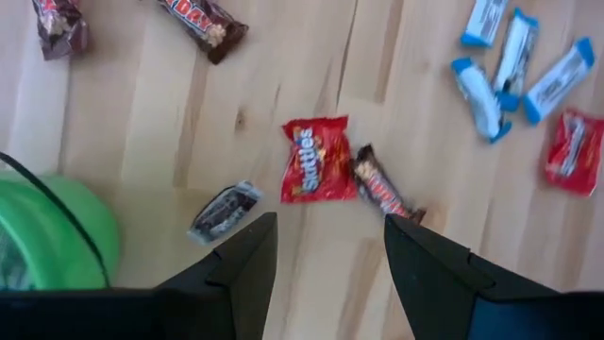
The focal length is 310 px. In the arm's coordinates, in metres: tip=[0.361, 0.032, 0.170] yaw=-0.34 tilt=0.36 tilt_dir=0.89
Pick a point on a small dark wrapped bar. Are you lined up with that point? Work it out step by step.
Small dark wrapped bar: pixel (225, 210)
Where the gripper would land: (293, 192)
Gap right in the picture ≈ -0.059 m
Gap up in the picture ≈ -0.013 m
Picture right, in the arm's axes = (cos(yaw), sin(yaw)) = (cos(-0.34), sin(-0.34)) = (0.943, -0.333)
Picture up, in the arm's axes = (-sin(yaw), cos(yaw)) = (0.333, 0.943)
Move = gap right · picture right + gap up · picture up = -0.059 · (0.943, -0.333) + (-0.013) · (0.333, 0.943) = (-0.060, 0.007) m
Goal = tip + move = (0.361, 0.032) + (-0.060, 0.007) = (0.301, 0.039) m
Length of the move = √((-0.060)² + 0.007²) = 0.060 m
Lined up (within 0.02 m)? 0.060 ≥ 0.02, so no
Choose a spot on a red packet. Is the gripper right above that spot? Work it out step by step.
Red packet: pixel (314, 158)
Where the gripper would land: (293, 192)
Gap right in the picture ≈ 0.018 m
Gap up in the picture ≈ 0.031 m
Picture right, in the arm's axes = (cos(yaw), sin(yaw)) = (cos(-0.34), sin(-0.34)) = (0.943, -0.333)
Picture up, in the arm's axes = (-sin(yaw), cos(yaw)) = (0.333, 0.943)
Move = gap right · picture right + gap up · picture up = 0.018 · (0.943, -0.333) + 0.031 · (0.333, 0.943) = (0.027, 0.023) m
Goal = tip + move = (0.361, 0.032) + (0.027, 0.023) = (0.388, 0.055) m
Length of the move = √(0.027² + 0.023²) = 0.035 m
Lined up (within 0.02 m)? 0.035 ≥ 0.02, so no
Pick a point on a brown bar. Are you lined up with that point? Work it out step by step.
Brown bar: pixel (383, 189)
Where the gripper would land: (293, 192)
Gap right in the picture ≈ 0.077 m
Gap up in the picture ≈ 0.003 m
Picture right, in the arm's axes = (cos(yaw), sin(yaw)) = (cos(-0.34), sin(-0.34)) = (0.943, -0.333)
Picture up, in the arm's axes = (-sin(yaw), cos(yaw)) = (0.333, 0.943)
Move = gap right · picture right + gap up · picture up = 0.077 · (0.943, -0.333) + 0.003 · (0.333, 0.943) = (0.074, -0.023) m
Goal = tip + move = (0.361, 0.032) + (0.074, -0.023) = (0.435, 0.009) m
Length of the move = √(0.074² + (-0.023)²) = 0.077 m
Lined up (within 0.02 m)? 0.077 ≥ 0.02, so no
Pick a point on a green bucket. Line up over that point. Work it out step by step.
Green bucket: pixel (47, 235)
Where the gripper would land: (293, 192)
Gap right in the picture ≈ -0.127 m
Gap up in the picture ≈ -0.011 m
Picture right, in the arm's axes = (cos(yaw), sin(yaw)) = (cos(-0.34), sin(-0.34)) = (0.943, -0.333)
Picture up, in the arm's axes = (-sin(yaw), cos(yaw)) = (0.333, 0.943)
Move = gap right · picture right + gap up · picture up = -0.127 · (0.943, -0.333) + (-0.011) · (0.333, 0.943) = (-0.123, 0.032) m
Goal = tip + move = (0.361, 0.032) + (-0.123, 0.032) = (0.238, 0.064) m
Length of the move = √((-0.123)² + 0.032²) = 0.127 m
Already lined up (within 0.02 m)? 0.127 ≥ 0.02, so no
